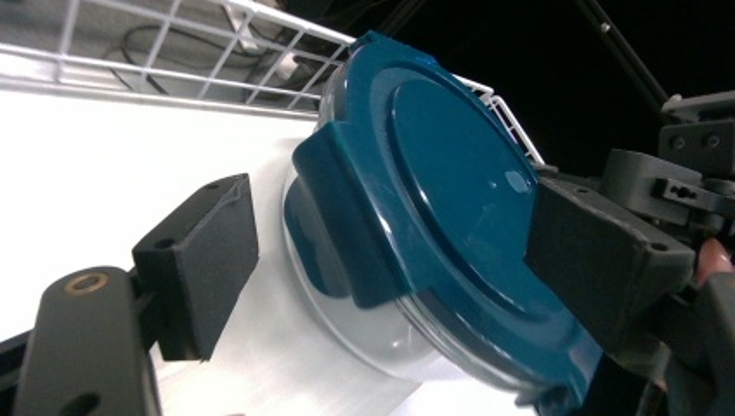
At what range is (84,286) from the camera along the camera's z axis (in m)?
0.066

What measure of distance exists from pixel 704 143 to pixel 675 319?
0.740 ft

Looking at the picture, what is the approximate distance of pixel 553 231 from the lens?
0.100 m

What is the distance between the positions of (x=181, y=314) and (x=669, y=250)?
96mm

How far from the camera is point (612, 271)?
0.080m

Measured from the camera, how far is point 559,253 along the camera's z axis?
9.8cm

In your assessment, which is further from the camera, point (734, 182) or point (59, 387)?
point (734, 182)

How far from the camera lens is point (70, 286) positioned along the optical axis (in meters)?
0.065

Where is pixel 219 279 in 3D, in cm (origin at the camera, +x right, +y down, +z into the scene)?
(-3.5, 1.7, 8.8)

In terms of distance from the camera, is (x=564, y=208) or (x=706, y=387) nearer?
(x=706, y=387)

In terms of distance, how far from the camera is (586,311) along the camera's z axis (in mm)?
88

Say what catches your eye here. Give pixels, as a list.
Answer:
- container (451, 198)

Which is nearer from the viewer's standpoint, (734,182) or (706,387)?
(706,387)

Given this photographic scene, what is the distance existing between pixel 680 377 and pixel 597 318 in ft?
0.060

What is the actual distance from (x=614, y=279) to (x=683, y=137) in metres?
0.231

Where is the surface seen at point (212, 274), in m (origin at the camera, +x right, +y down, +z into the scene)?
(-0.035, 0.015, 0.084)

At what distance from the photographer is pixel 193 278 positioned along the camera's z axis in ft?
0.246

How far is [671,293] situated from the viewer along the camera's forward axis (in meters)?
0.074
